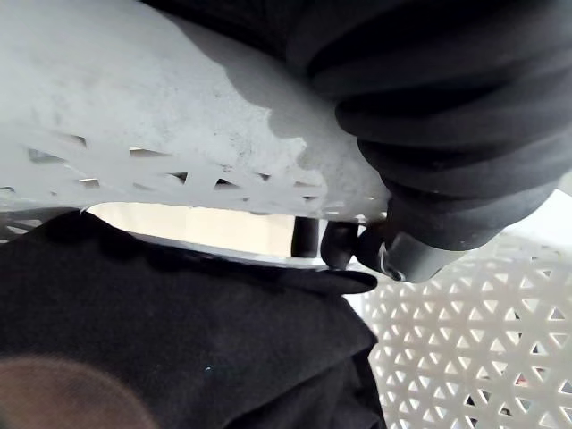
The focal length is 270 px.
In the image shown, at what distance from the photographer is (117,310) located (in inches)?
3.40

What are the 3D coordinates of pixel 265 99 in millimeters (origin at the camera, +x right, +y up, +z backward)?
(-6, 28, -62)

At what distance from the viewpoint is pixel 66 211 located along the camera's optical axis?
0.098m

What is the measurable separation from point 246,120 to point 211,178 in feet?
0.073

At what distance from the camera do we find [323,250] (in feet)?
0.461

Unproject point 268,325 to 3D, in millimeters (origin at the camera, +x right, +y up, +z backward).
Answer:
(-10, -41, -109)

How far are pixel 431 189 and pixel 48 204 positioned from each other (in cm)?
11.3

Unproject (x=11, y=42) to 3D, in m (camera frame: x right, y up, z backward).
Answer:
(-0.049, 0.031, -0.045)

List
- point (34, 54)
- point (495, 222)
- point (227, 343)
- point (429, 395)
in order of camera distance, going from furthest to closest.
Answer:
point (429, 395), point (227, 343), point (495, 222), point (34, 54)

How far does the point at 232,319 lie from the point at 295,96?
8.0 cm

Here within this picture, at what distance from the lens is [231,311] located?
0.103m

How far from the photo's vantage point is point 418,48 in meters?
0.042

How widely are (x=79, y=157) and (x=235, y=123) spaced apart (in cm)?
4.1

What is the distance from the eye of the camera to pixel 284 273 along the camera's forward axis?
12.1cm

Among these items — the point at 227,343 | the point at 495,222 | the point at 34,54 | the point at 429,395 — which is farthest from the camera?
the point at 429,395

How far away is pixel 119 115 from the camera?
0.058m

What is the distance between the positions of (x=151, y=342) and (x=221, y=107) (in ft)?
0.248

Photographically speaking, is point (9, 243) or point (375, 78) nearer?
point (375, 78)

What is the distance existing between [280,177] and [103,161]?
46 millimetres

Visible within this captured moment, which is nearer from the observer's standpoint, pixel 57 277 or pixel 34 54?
pixel 34 54

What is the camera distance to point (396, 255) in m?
0.103

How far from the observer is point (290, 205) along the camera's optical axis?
95mm
